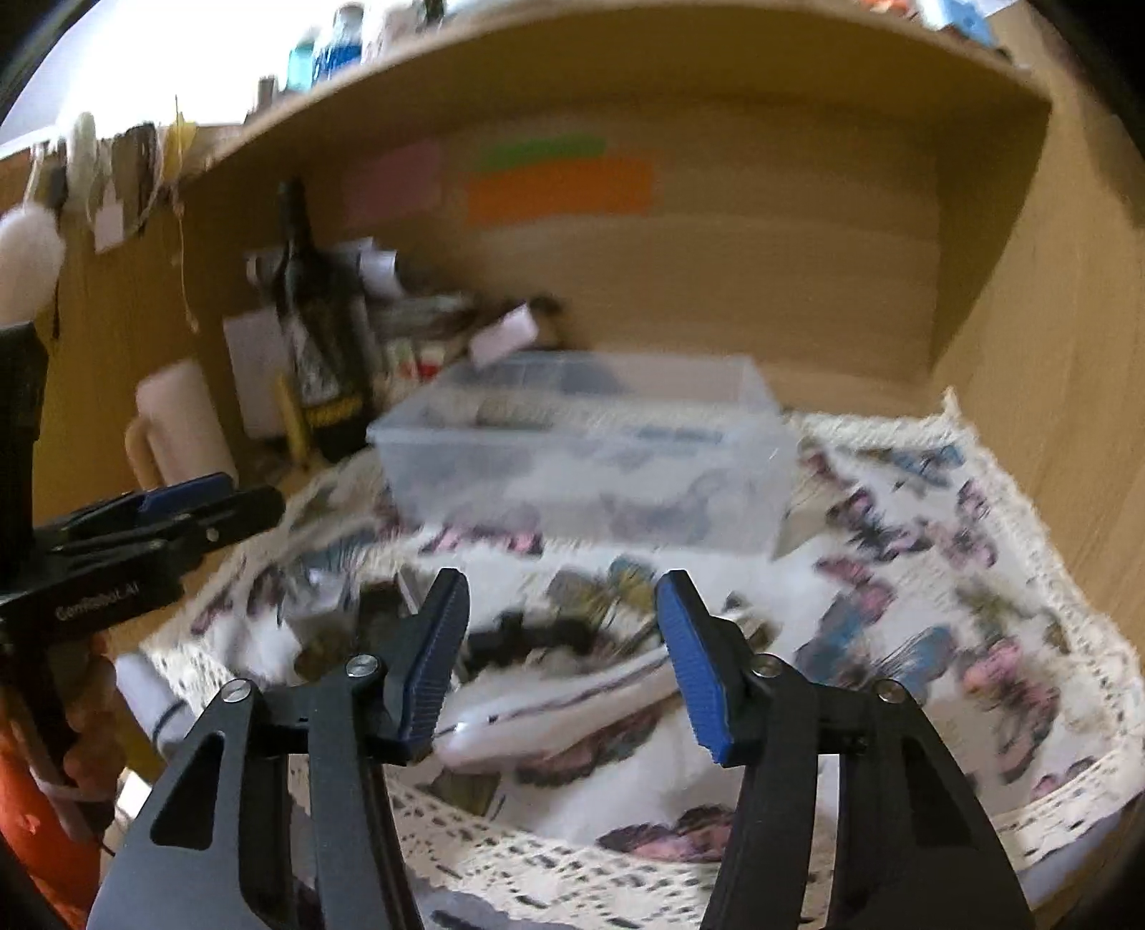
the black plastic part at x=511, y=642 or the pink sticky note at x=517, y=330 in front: the black plastic part
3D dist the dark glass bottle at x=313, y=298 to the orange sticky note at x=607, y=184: 301 mm
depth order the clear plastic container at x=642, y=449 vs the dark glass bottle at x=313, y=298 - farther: the dark glass bottle
